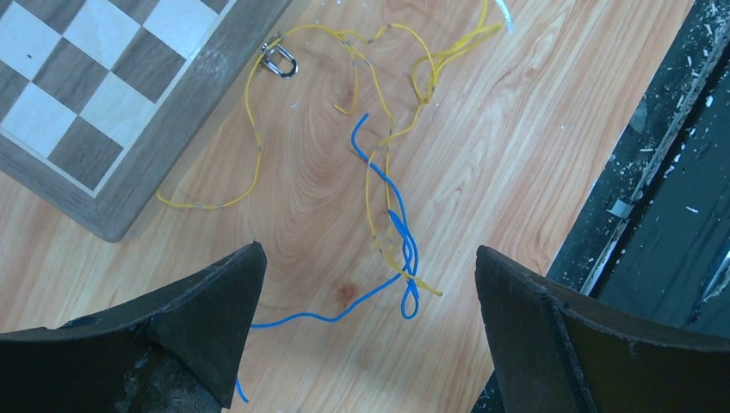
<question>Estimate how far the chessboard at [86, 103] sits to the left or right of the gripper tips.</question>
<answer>15.8 centimeters to the left</answer>
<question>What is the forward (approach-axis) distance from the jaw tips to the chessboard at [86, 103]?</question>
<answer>9.5 centimeters</answer>
